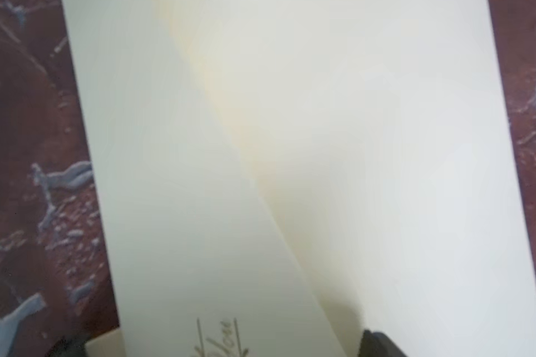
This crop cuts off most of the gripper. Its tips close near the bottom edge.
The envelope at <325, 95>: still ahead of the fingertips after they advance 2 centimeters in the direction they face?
yes
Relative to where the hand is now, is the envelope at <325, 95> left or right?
right
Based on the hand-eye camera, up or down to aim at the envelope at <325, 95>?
up
